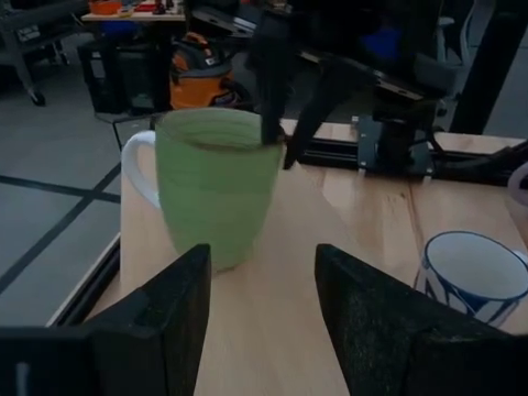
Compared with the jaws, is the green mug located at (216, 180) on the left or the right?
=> left
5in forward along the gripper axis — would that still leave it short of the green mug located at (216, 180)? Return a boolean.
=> false
